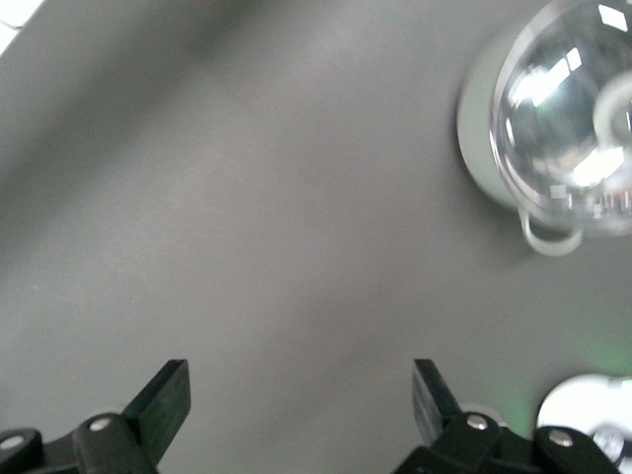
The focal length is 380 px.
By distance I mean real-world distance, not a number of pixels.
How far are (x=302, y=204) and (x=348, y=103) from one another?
15.5 cm

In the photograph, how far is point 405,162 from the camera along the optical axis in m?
0.537

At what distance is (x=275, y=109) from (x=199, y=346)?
39.6cm

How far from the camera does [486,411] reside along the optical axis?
0.639m

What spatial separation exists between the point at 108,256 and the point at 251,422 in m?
0.370

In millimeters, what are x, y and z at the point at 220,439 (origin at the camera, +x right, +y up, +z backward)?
(-176, -362, -682)

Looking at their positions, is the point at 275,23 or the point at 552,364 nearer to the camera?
the point at 275,23

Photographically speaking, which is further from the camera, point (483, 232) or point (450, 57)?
point (483, 232)

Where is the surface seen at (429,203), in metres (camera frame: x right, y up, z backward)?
(0.159, 0.050, -0.551)

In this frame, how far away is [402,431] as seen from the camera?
2.164ft

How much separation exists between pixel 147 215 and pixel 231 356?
10.41 inches

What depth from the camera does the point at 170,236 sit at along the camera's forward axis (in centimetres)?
58.2

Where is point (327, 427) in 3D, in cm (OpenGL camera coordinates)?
(1.5, -32.9, -66.3)

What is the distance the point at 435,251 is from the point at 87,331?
0.580 meters

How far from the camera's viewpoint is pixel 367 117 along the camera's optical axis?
52.2 cm

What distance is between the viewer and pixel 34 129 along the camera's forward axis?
0.547m

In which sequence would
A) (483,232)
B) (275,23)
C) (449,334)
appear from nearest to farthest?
(275,23), (483,232), (449,334)

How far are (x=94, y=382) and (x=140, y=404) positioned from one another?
665 mm

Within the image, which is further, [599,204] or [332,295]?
[332,295]

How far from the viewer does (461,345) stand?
0.610 meters

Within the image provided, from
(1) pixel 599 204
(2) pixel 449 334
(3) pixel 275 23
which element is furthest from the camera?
(2) pixel 449 334

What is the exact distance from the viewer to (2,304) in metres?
0.625

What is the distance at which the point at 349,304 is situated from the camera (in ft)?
1.966
